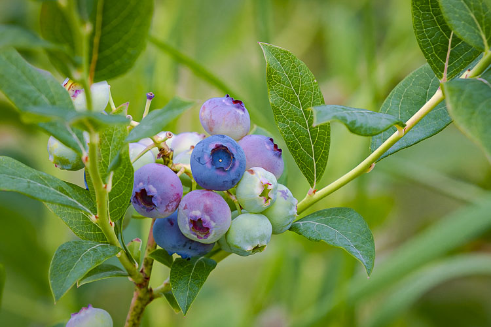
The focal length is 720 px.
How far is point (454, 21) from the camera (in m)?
0.159
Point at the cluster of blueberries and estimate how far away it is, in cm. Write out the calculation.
Location: (217, 174)
Endpoints: (52, 137), (293, 219)
Apparent size = √((293 - 52)² + (219 - 137)²) = 255 px
Actual size ≈ 5.9 cm
Depth = focal length · actual size / apparent size = 720 · 5.9 / 255 = 16.7 cm
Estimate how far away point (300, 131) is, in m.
0.182
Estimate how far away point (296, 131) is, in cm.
18.2
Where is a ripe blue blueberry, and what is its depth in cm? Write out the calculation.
Location: (177, 239)
Endpoints: (154, 224), (203, 254)
Apparent size = √((203 - 154)² + (254 - 224)²) = 57 px
Actual size ≈ 1.4 cm
Depth = focal length · actual size / apparent size = 720 · 1.4 / 57 = 17.7 cm
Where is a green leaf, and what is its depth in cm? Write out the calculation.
Location: (296, 112)
Endpoints: (276, 46), (318, 180)
Apparent size = √((318 - 276)² + (180 - 46)²) = 140 px
Actual size ≈ 3.5 cm
Depth = focal length · actual size / apparent size = 720 · 3.5 / 140 = 18.0 cm
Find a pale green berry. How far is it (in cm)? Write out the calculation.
Location: (248, 234)
Endpoints: (224, 249), (269, 222)
Apparent size = √((269 - 224)² + (249 - 222)²) = 52 px
Actual size ≈ 1.2 cm
Depth = focal length · actual size / apparent size = 720 · 1.2 / 52 = 16.6 cm
